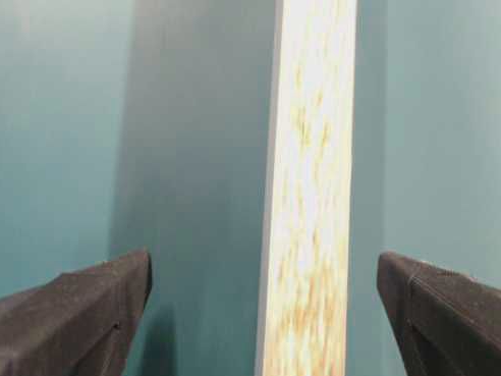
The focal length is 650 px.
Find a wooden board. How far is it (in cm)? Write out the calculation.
Location: (305, 235)
Edge pixels: (269, 228), (348, 230)
Apparent span = sqrt((348 - 269)**2 + (230 - 228)**2) = 79 px
Actual span ~ 1.7 cm
Depth = focal length * actual span / apparent span = 650 * 1.7 / 79 = 14.0 cm
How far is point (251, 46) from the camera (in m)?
0.196
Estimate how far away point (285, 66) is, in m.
0.149
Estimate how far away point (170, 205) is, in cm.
18.7
